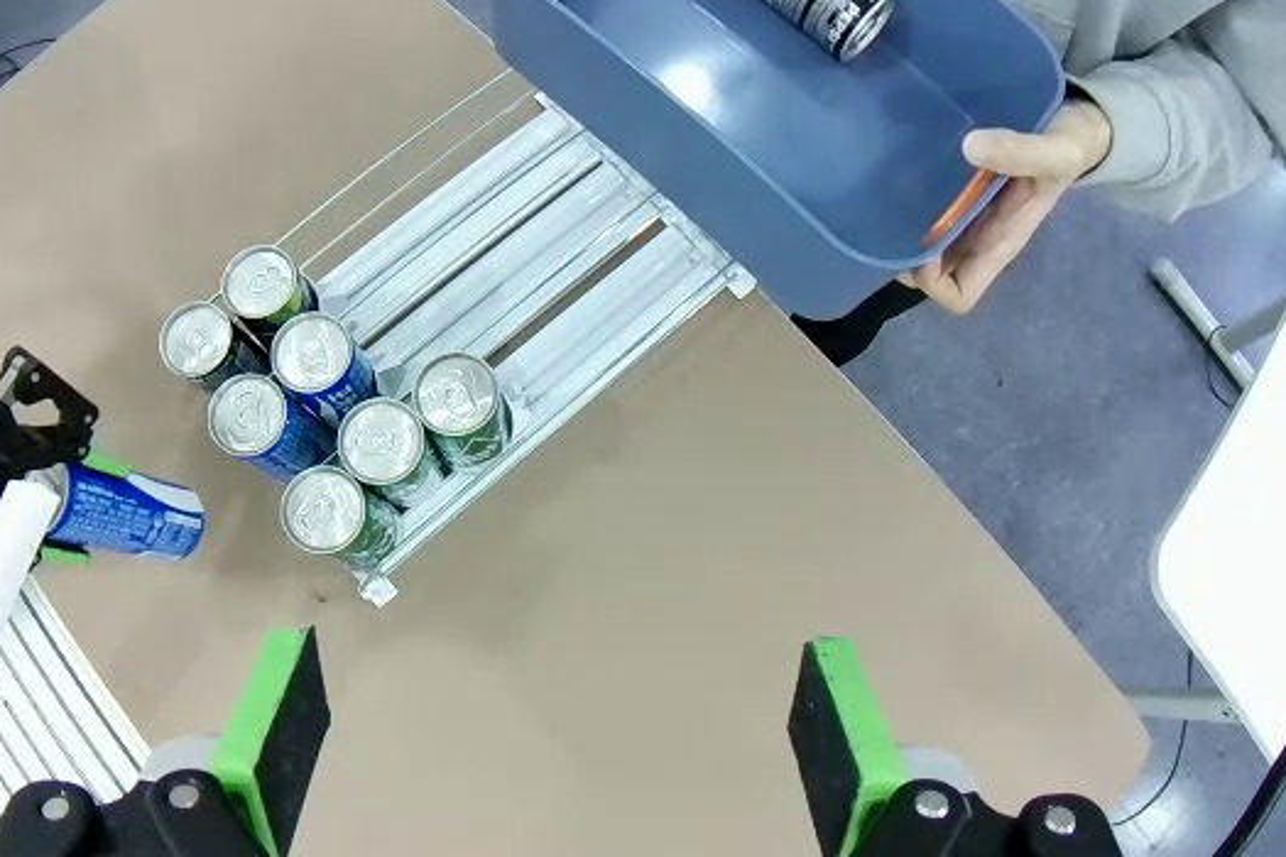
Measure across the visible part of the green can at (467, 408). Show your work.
True size ≈ 4.6 cm
Edges: (430, 427), (500, 392)
Size in the image = √((500 − 430)² + (427 − 392)²) = 78 px
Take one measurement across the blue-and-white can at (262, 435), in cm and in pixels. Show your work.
True size ≈ 4.6 cm
Edges: (244, 458), (292, 399)
Size in the image = √((292 − 244)² + (458 − 399)²) = 76 px
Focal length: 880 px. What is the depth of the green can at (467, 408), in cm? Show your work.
Depth = focal length × true size / size in the image = 880 × 4.6 / 78 = 51.9 cm
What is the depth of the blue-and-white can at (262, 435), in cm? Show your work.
Depth = focal length × true size / size in the image = 880 × 4.6 / 76 = 53.3 cm
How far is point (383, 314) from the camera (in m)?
0.67
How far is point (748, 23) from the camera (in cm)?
49.3
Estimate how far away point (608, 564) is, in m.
0.63
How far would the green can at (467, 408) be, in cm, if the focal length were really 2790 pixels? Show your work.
Depth = focal length × true size / size in the image = 2790 × 4.6 / 78 = 164.5 cm
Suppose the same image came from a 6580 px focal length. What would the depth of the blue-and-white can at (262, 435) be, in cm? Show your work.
Depth = focal length × true size / size in the image = 6580 × 4.6 / 76 = 398.3 cm
